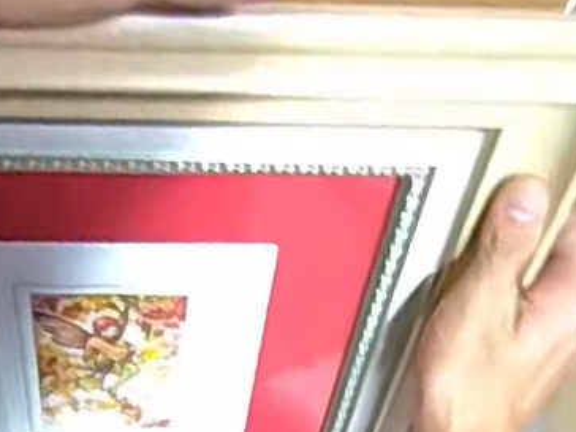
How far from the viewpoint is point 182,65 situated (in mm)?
329

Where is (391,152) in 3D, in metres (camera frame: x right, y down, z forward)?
(0.038, -0.023, 0.370)

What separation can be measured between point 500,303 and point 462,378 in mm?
34

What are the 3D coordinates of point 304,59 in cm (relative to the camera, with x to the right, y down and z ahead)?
(0.5, -5.4, 33.9)

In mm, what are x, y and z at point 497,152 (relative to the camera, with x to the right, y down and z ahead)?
(78, -23, 373)

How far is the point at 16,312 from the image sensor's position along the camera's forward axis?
1.387 ft

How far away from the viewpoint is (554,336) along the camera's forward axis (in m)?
0.39

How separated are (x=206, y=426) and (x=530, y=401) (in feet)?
0.62

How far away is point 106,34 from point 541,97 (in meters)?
0.15

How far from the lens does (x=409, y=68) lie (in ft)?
1.14

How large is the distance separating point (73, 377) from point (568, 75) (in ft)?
0.89

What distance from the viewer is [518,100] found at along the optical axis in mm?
352

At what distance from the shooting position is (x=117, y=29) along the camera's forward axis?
0.31 m

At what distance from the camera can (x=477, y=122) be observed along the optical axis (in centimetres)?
36.2

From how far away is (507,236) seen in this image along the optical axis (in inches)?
14.92

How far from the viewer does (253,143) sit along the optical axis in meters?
0.36
